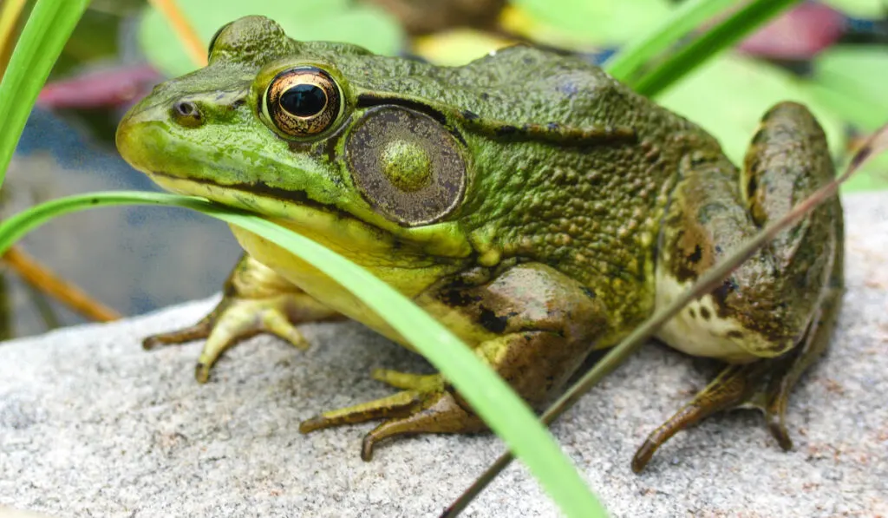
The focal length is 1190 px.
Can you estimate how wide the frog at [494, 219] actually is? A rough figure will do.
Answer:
4 centimetres
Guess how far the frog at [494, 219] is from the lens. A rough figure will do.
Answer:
12 centimetres
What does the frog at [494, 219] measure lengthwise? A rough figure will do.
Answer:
8 centimetres
